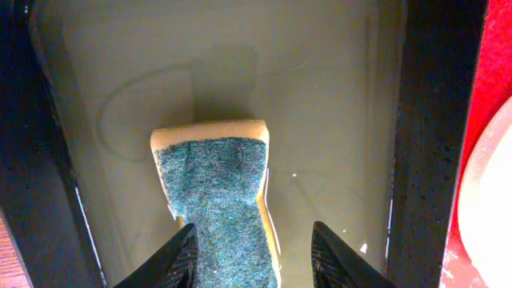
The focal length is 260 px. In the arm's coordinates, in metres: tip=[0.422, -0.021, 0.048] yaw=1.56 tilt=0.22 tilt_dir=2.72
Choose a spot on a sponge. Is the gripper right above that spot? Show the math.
Sponge: pixel (220, 192)
Going straight down, the gripper lands at: (249, 201)
Offset right in the image: about -0.013 m
Offset up in the image: about 0.006 m
Image right, in the arm's axes = (cos(yaw), sin(yaw)) = (cos(1.56), sin(1.56)) = (0.011, 1.000)
Image up, in the arm's axes = (-sin(yaw), cos(yaw)) = (-1.000, 0.011)
Move = offset right * image right + offset up * image up = -0.013 * (0.011, 1.000) + 0.006 * (-1.000, 0.011) = (-0.006, -0.013) m
Goal = tip + move = (0.422, -0.021) + (-0.006, -0.013) = (0.416, -0.034) m
Length of the move = sqrt((-0.006)^2 + (-0.013)^2) = 0.014 m
Lined up (within 0.02 m)? 0.014 < 0.02, so yes
